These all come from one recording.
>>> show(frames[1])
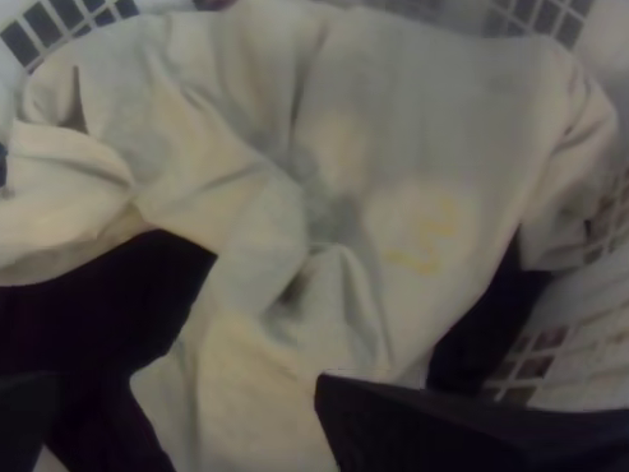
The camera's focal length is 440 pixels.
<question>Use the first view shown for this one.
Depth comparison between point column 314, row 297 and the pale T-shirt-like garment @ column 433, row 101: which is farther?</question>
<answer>the pale T-shirt-like garment @ column 433, row 101</answer>
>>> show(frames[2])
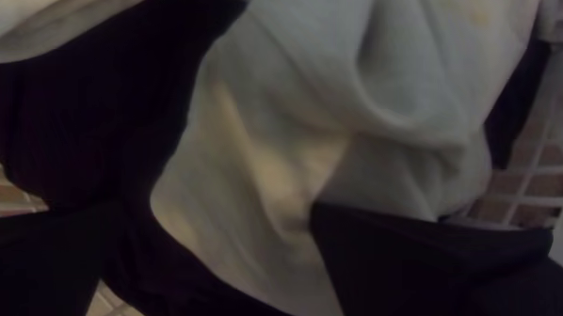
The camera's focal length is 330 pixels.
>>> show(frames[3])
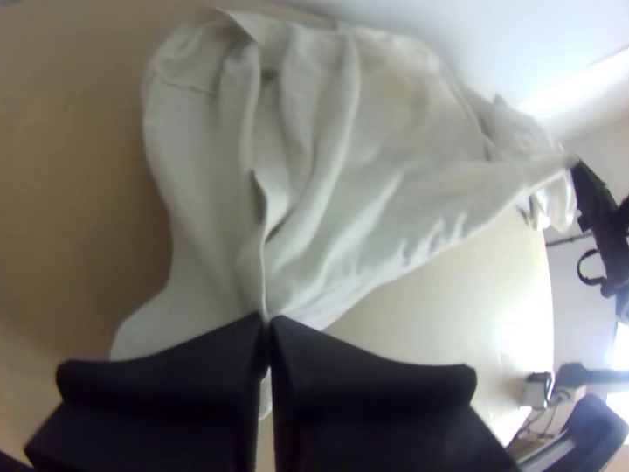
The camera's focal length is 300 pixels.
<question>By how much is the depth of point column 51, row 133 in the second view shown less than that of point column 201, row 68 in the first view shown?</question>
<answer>11.3 cm</answer>
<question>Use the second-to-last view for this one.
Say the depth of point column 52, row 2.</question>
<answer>10.9 cm</answer>
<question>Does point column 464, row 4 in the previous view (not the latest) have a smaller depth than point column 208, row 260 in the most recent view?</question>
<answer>yes</answer>
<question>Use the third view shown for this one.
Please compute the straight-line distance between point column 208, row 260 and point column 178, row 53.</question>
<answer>20.3 cm</answer>
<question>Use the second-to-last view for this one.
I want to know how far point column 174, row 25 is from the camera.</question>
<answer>15.4 cm</answer>
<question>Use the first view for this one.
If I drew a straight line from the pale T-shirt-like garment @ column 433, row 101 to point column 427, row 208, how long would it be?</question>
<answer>6.5 cm</answer>
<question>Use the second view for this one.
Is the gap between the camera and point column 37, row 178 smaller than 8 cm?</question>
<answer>no</answer>
